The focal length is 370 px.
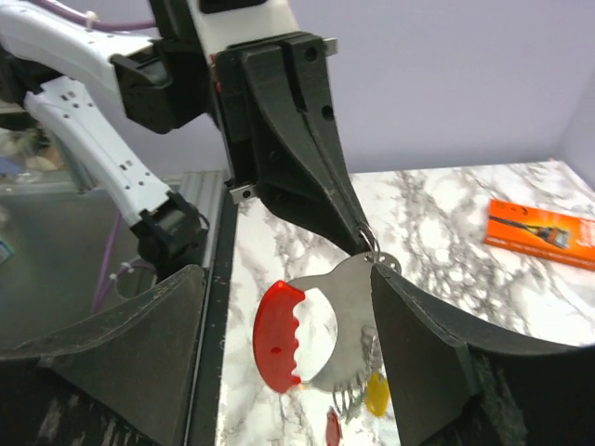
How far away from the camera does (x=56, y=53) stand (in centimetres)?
35.8

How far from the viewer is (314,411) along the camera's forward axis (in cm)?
43.8

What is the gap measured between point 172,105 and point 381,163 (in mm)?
603

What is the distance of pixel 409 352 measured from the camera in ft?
0.32

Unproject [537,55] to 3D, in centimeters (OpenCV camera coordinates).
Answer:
(45.1, -32.2, 68.4)

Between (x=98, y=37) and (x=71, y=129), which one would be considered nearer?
(x=98, y=37)

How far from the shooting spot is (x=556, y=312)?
1.714 ft

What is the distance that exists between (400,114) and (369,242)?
623mm

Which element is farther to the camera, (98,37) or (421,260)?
(421,260)

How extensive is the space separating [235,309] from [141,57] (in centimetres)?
36.4

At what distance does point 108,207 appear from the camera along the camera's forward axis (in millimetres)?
733

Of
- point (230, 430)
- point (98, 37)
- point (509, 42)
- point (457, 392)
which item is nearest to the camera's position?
point (457, 392)

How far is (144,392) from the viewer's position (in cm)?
9.3

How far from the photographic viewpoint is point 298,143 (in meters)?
0.20

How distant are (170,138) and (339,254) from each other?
1.400 feet

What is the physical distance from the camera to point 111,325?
0.09 meters

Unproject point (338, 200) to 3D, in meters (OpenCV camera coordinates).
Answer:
(0.021, -0.013, 0.196)

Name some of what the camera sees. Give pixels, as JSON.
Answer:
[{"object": "whole keyring", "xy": [340, 315]}]
